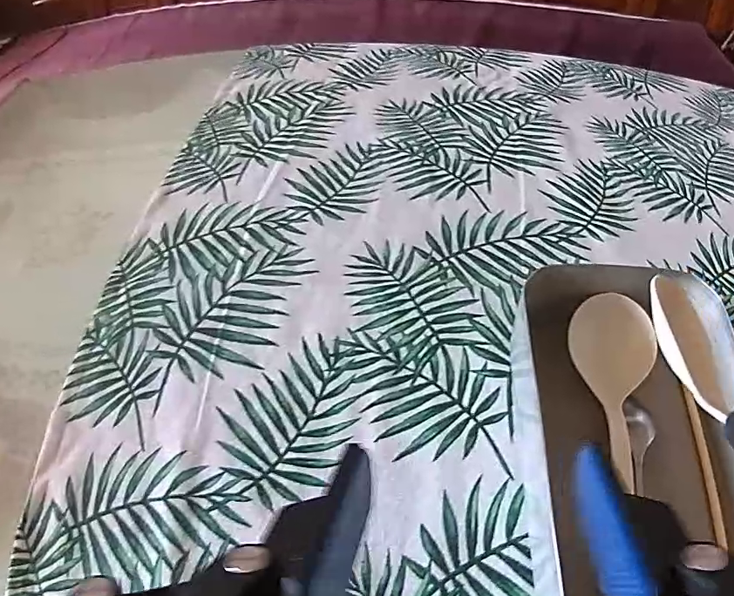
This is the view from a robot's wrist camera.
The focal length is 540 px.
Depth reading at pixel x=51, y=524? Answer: around 9.9 inches
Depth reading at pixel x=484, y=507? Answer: around 9.9 inches
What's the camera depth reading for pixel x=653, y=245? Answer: around 14.4 inches
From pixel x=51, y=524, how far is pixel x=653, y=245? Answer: around 17.9 inches
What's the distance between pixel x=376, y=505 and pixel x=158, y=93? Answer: around 20.7 inches
